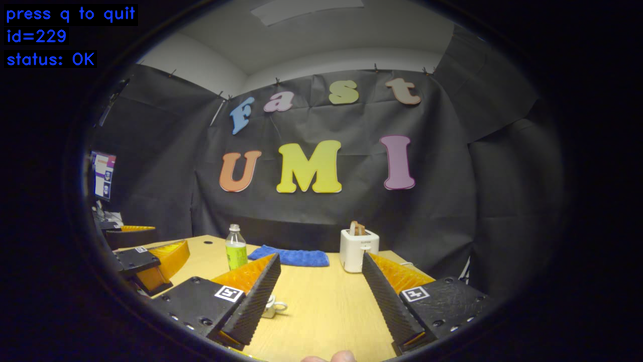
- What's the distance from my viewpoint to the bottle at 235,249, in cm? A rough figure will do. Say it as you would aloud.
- Thirty-five centimetres
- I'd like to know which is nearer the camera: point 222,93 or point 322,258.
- Point 322,258
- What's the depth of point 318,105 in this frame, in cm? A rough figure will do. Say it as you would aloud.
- Ninety-six centimetres
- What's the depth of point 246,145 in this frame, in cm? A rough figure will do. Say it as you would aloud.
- One hundred centimetres
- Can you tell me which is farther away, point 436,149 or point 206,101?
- Point 206,101
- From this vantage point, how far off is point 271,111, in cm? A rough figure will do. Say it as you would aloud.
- One hundred two centimetres
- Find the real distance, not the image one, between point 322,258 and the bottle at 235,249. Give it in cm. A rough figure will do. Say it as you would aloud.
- Forty-one centimetres
